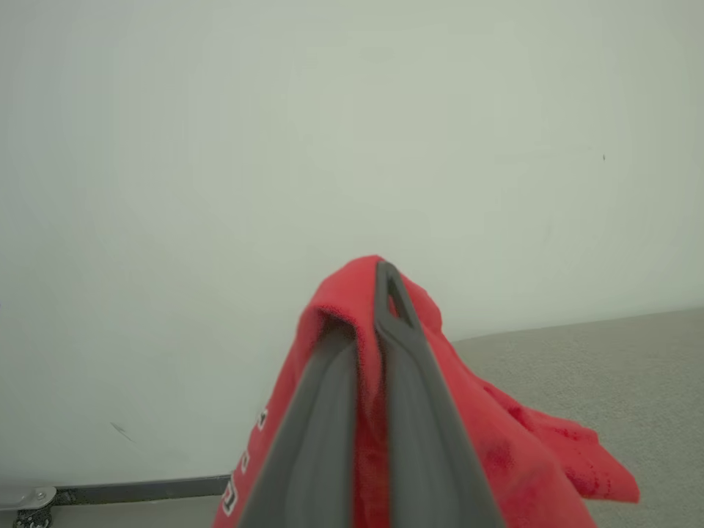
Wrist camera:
need distance the point at (72, 101) to the point at (489, 188)
Give it in millimetres. Reply in plain English. The actual distance between the point at (72, 101) and the point at (489, 188) is close to 604 millimeters.
Depth to the point at (468, 177), please. Give it in millimetres. Reply in plain English. Along the camera's viewing axis, the point at (468, 177) is 538 millimeters out.
Looking at this photo, what's the depth of the point at (26, 499)? Give it in millimetres. Reply in plain English. Looking through the camera, the point at (26, 499) is about 644 millimeters away.
